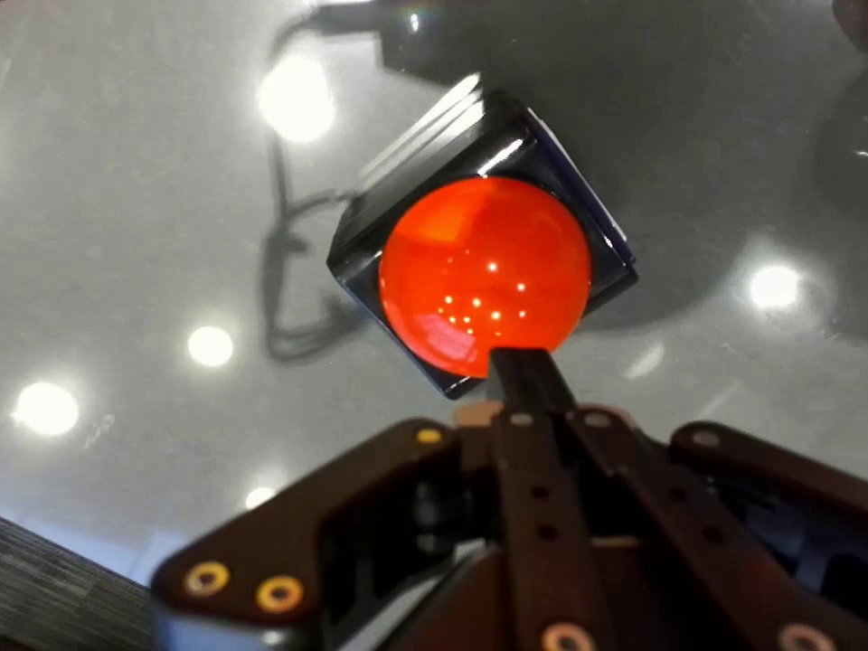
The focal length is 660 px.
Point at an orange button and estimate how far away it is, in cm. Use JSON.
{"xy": [486, 268], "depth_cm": 26.5}
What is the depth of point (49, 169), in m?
0.354
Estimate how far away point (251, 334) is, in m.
0.396
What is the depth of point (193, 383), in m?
0.412
